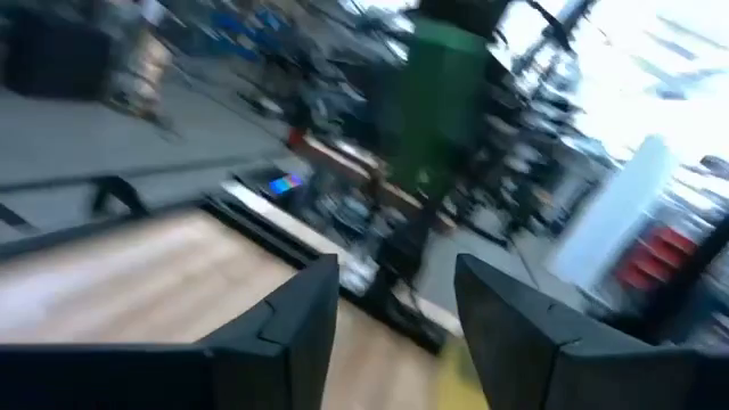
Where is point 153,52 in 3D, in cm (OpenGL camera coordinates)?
(-233.5, 169.7, -399.6)

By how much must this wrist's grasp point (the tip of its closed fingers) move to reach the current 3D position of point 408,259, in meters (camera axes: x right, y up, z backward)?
(0.057, -0.064, -0.491)

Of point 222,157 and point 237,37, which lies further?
point 237,37

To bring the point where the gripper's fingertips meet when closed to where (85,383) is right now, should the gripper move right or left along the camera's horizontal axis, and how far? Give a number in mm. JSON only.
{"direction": "left", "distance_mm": 37}

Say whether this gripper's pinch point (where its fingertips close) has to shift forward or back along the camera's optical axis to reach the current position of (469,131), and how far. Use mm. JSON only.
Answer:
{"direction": "forward", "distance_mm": 126}

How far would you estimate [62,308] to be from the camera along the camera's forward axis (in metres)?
0.372

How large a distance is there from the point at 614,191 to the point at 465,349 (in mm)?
4543

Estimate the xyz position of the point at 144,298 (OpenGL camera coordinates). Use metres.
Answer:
(-0.263, -0.107, -0.433)

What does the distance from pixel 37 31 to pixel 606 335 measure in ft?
11.358

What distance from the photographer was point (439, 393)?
0.541 meters

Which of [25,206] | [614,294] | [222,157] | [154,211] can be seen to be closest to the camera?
[154,211]

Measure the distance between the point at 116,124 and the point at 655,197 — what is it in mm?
5445

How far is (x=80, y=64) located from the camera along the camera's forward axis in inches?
109.40

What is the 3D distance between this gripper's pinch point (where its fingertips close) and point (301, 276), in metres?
0.034

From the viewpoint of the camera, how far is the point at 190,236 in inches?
23.20

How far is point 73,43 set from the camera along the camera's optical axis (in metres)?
2.655

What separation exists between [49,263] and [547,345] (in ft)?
1.718

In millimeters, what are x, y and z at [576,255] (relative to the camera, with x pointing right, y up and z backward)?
(2592, -586, -4524)

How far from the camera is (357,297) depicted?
2.109ft

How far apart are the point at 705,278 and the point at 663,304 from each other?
62 mm

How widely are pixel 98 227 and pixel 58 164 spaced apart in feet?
7.122

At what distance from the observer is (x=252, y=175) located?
6.181 ft

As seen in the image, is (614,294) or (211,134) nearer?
(211,134)

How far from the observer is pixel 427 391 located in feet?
1.763

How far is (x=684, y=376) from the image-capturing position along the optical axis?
39 mm

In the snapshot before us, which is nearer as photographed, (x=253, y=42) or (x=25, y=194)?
(x=25, y=194)

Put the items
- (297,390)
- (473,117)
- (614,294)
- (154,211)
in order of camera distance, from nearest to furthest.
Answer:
(297,390) → (473,117) → (154,211) → (614,294)
